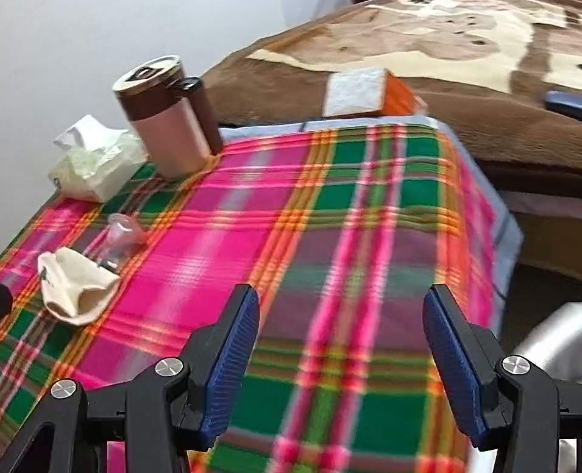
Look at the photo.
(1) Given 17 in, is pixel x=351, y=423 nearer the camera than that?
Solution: Yep.
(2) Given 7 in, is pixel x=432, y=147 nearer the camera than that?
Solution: Nope.
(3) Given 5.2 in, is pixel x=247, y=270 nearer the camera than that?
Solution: Nope.
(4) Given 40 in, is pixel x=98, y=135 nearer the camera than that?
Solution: Yep.
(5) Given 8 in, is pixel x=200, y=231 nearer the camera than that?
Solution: Nope.
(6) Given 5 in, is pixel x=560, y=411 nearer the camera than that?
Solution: Yep.
